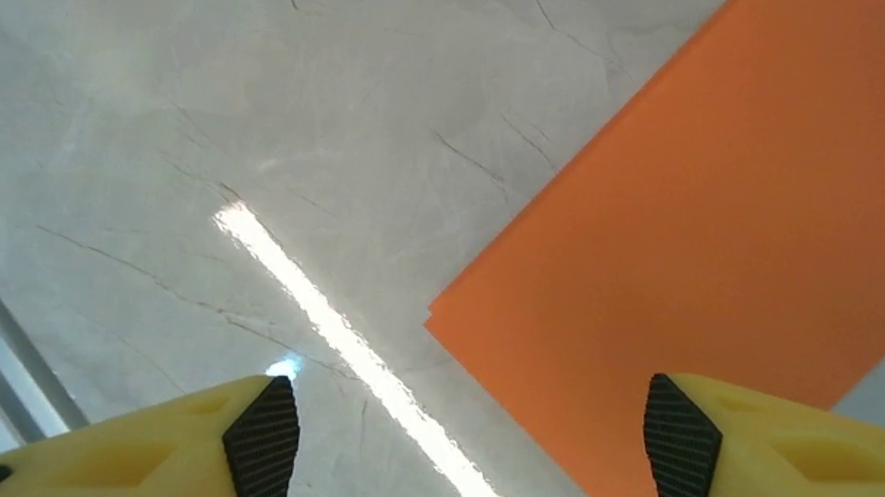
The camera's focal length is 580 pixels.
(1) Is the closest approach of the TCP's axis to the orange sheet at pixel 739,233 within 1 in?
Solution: No
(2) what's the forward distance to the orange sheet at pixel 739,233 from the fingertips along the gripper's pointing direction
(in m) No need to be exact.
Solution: 0.07 m
